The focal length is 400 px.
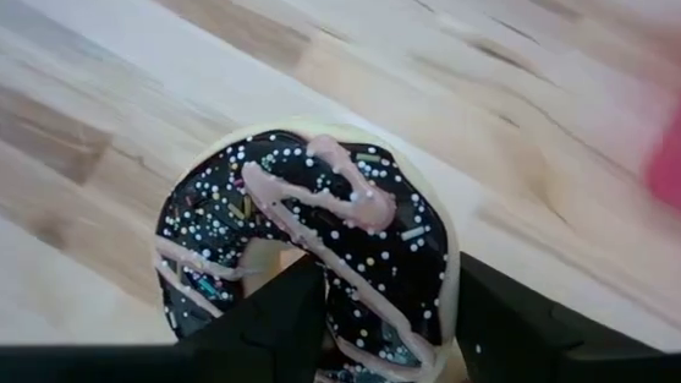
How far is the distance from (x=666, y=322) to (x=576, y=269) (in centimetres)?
6.7

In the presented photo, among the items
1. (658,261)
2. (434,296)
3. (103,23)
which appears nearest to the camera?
(434,296)

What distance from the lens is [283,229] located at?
3.82 inches

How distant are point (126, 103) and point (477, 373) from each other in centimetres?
27.2

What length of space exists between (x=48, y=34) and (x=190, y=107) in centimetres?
11.1

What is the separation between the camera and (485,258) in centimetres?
25.4

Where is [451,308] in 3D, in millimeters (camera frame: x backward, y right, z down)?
(-93, 26, 28)

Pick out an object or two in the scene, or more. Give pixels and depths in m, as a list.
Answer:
- table (106, 87): 0.272 m
- chocolate-iced doughnut (368, 253): 0.091 m

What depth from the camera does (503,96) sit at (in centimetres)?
26.1

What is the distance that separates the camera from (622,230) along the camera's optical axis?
0.827 ft

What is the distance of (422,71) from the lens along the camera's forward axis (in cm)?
26.5

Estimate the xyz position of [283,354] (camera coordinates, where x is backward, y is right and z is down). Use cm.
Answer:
(-6.4, -0.9, 2.6)

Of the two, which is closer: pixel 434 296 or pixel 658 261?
pixel 434 296

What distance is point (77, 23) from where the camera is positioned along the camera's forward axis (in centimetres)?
27.6

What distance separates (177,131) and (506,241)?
0.23m

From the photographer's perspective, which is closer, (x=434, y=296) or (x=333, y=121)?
(x=434, y=296)

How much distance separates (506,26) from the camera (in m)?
0.27

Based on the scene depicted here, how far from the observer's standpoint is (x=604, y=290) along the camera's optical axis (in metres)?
0.25
